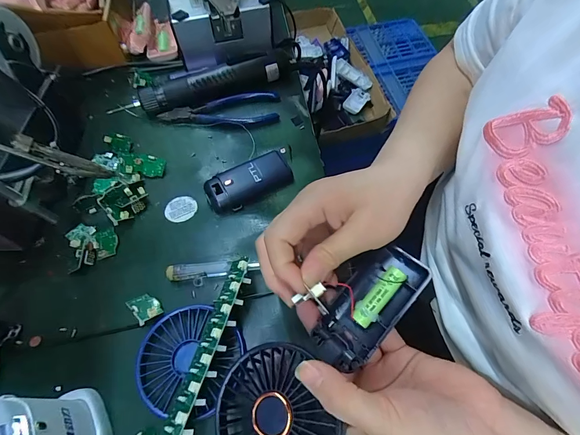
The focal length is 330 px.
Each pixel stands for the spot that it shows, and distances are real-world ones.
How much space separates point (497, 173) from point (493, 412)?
0.485 feet

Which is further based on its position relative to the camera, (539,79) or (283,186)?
(283,186)

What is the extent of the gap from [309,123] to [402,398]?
321 millimetres

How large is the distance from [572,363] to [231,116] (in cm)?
38.8

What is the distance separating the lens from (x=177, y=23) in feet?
1.277

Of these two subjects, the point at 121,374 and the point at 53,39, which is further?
the point at 53,39

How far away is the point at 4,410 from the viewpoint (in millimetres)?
188

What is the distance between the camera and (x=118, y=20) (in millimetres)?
493

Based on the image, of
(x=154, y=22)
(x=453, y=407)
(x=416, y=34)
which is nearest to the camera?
(x=453, y=407)

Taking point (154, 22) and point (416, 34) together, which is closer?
point (154, 22)

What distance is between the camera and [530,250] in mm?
203

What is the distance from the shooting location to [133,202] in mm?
342

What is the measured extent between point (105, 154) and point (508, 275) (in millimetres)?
413

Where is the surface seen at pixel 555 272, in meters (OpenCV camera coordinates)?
(0.155, 0.032, 0.189)

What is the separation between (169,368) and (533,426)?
0.254 meters

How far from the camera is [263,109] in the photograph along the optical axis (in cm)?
42.3

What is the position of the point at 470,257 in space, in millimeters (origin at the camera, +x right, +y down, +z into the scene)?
(138, 30, 249)

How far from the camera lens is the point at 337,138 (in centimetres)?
80.0

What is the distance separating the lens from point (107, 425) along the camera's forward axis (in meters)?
0.252

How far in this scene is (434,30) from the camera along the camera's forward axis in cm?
167.4

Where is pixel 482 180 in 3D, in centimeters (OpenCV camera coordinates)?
(13.6, -2.6, 23.0)

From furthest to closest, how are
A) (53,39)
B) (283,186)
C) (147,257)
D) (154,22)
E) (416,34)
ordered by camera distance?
(416,34)
(154,22)
(53,39)
(283,186)
(147,257)

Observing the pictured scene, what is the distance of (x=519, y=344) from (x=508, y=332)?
12 mm
